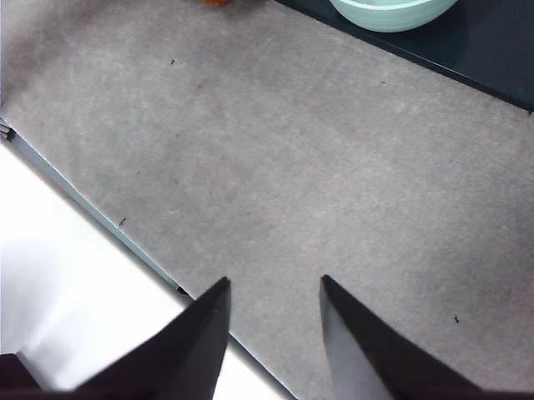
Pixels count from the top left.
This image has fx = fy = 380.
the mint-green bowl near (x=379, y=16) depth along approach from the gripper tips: 6.8 in
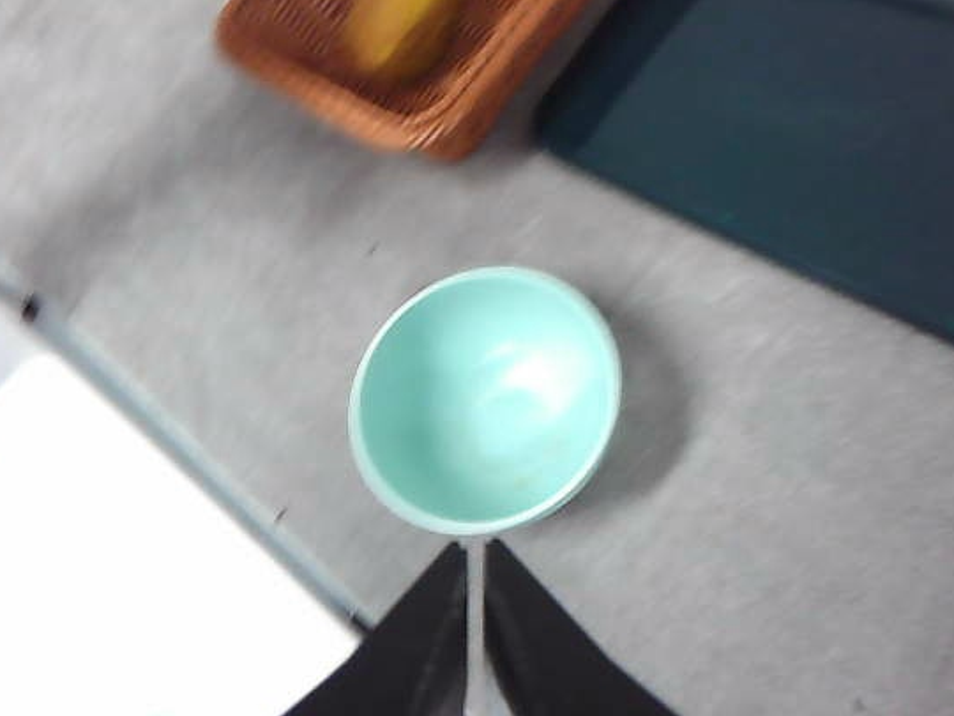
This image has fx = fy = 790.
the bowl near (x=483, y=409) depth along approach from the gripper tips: 10.1 in
